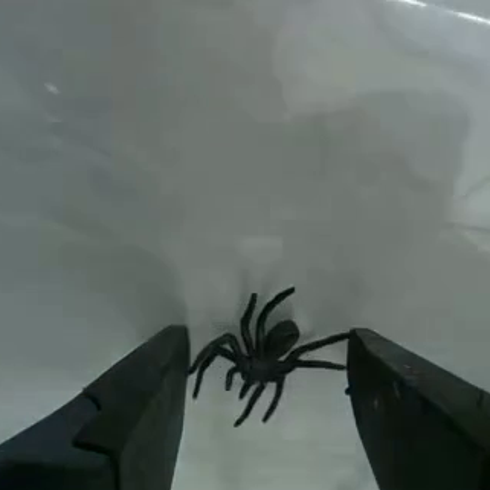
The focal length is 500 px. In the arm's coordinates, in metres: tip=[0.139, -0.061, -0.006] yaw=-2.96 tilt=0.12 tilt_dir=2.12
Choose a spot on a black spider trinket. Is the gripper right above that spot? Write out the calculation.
Black spider trinket: pixel (264, 364)
Spot straight below the gripper: (278, 352)
Offset right in the image ≈ -0.003 m
Offset up in the image ≈ -0.002 m
Image right, in the arm's axes = (cos(yaw), sin(yaw)) = (cos(-2.96), sin(-2.96)) = (-0.984, -0.181)
Image up, in the arm's axes = (-sin(yaw), cos(yaw)) = (0.181, -0.984)
Move = offset right * image right + offset up * image up = -0.003 * (-0.984, -0.181) + (-0.002) * (0.181, -0.984) = (0.003, 0.003) m
New position = tip + move = (0.139, -0.061) + (0.003, 0.003) = (0.142, -0.058) m
Length of the move = sqrt(0.003^2 + 0.003^2) = 0.004 m
Lined up (within 0.02 m)? 0.004 < 0.02, so yes
